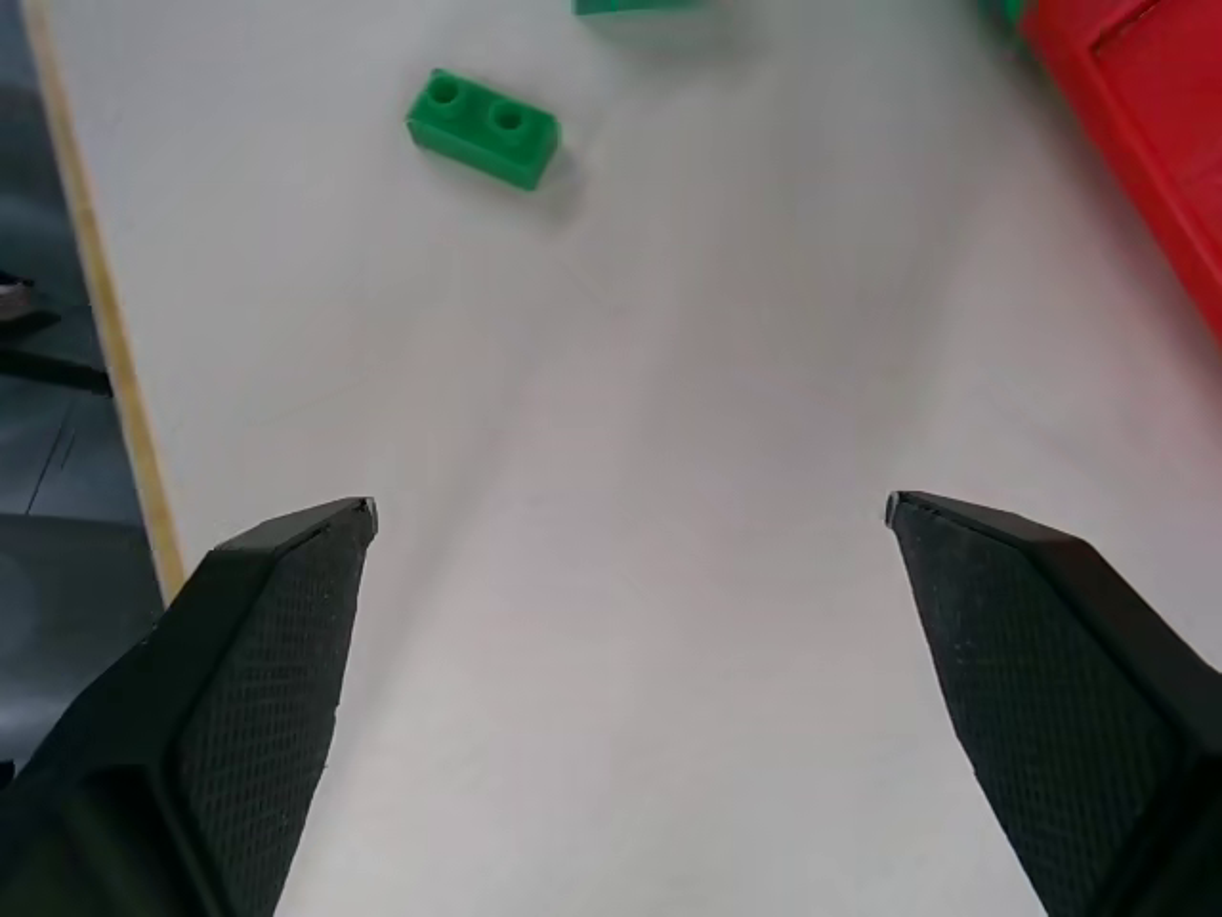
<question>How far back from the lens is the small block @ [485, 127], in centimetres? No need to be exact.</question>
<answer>Maybe 18 cm.</answer>
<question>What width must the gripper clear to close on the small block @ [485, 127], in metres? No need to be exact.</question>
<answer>Approximately 0.02 m.</answer>
